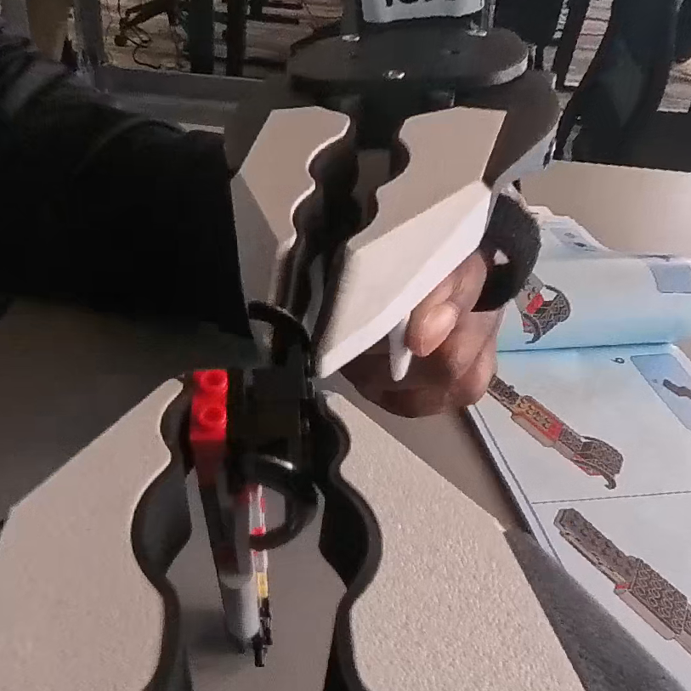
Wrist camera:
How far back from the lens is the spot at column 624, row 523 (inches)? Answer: 10.7 inches
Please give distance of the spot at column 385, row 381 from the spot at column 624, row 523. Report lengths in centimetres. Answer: 11.1 centimetres
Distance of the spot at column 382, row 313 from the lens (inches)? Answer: 5.8 inches
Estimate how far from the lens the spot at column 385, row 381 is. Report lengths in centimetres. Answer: 25.5 centimetres
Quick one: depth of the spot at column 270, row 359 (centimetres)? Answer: 14.1 centimetres
